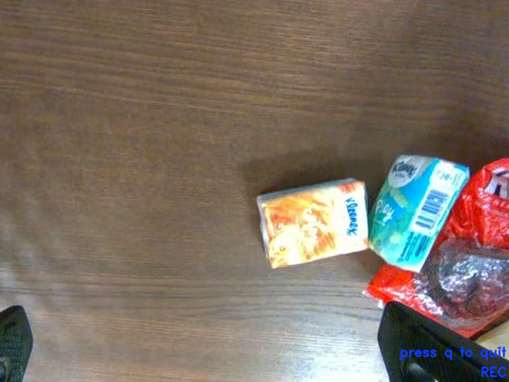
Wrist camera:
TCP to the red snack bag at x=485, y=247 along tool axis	14.3 cm
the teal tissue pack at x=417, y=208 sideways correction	right: 13.8 cm
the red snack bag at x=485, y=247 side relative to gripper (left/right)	right
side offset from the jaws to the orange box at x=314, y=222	right: 7.8 cm
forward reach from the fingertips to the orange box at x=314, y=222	15.3 cm
